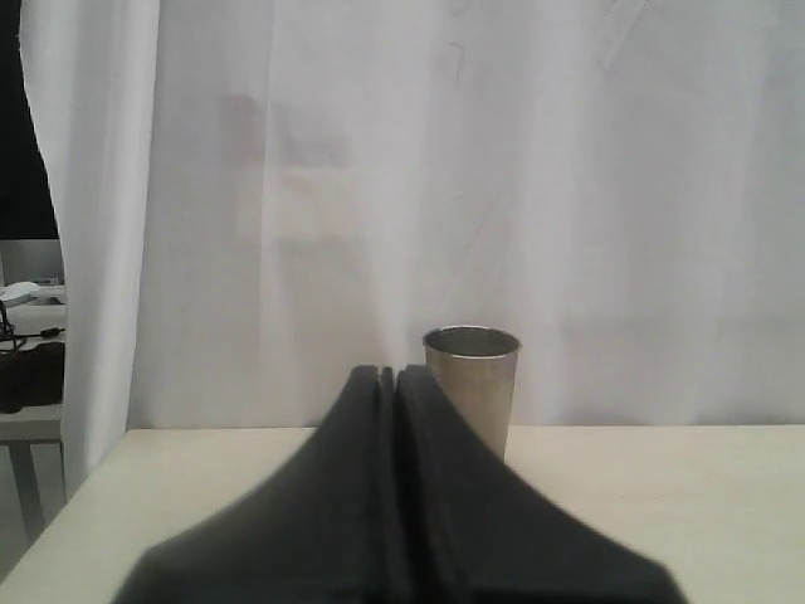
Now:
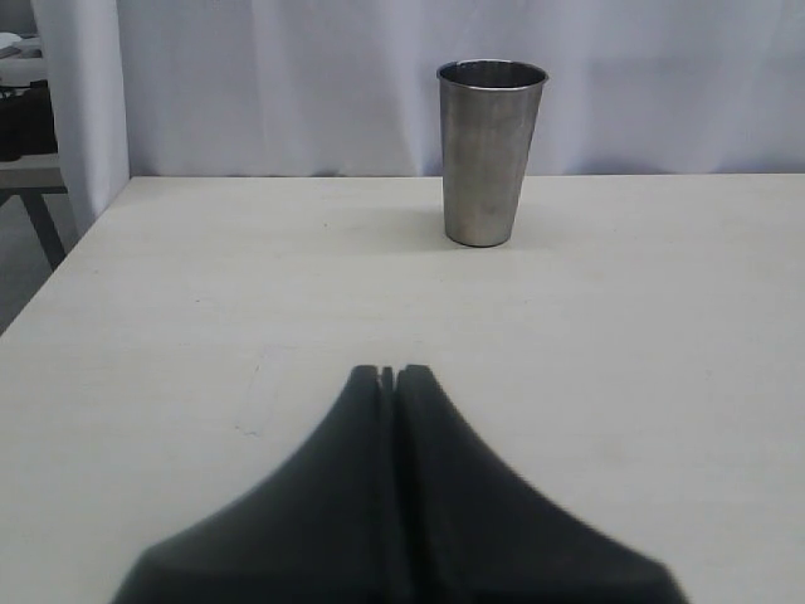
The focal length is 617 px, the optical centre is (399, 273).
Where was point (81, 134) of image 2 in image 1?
[87, 392]
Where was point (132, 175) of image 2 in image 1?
[129, 428]
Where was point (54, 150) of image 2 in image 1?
[58, 401]
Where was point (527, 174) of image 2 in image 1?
[512, 425]
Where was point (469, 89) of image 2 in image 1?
[452, 357]
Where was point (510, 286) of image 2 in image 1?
hidden
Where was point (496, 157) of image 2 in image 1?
[479, 418]
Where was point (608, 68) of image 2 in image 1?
[577, 329]
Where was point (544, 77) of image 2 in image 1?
[517, 345]
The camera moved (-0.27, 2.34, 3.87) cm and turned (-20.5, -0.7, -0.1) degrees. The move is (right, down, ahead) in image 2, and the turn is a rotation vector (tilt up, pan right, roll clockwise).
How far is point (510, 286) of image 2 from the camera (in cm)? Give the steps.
Same point in image 1: hidden, so can't triangulate
Depth by eye ≈ 49.8 cm
